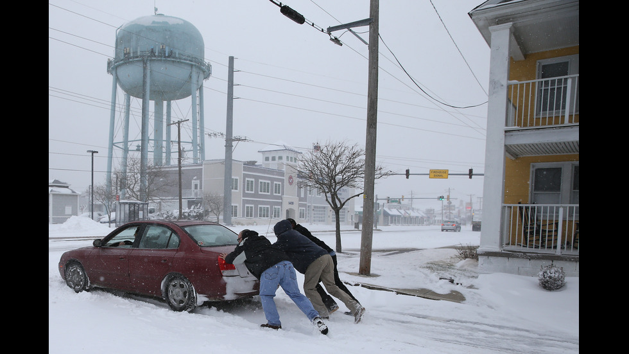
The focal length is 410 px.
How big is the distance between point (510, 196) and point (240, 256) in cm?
988

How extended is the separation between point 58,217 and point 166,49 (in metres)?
21.0

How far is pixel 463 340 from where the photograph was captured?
18.4 ft

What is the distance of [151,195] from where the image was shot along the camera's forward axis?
4059cm

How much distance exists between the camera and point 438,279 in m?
10.0

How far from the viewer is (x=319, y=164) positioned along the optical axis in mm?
17328

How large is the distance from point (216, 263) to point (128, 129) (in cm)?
4653

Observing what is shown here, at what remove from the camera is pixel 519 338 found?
19.2 feet

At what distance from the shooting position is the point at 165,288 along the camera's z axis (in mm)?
6363

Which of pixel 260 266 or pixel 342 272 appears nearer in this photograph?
pixel 260 266

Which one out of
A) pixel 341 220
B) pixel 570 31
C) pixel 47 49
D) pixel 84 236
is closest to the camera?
pixel 47 49

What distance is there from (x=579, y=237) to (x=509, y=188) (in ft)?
35.2

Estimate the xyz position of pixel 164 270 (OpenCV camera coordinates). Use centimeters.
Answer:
(-231, 144, 635)

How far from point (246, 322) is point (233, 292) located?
46 centimetres

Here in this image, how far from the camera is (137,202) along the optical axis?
27.6 metres

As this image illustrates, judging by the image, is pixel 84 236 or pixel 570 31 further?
pixel 84 236

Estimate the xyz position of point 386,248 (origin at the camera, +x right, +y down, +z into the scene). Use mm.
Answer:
(3651, 3634, 20984)

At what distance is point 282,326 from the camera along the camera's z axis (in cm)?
585

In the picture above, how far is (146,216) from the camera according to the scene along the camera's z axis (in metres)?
30.6

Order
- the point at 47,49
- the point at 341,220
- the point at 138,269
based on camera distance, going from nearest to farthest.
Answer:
the point at 47,49, the point at 138,269, the point at 341,220

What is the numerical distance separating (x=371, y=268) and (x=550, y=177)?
19.4 ft

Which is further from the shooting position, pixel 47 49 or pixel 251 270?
pixel 251 270

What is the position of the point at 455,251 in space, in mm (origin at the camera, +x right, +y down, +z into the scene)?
(6464, 3416, 18875)
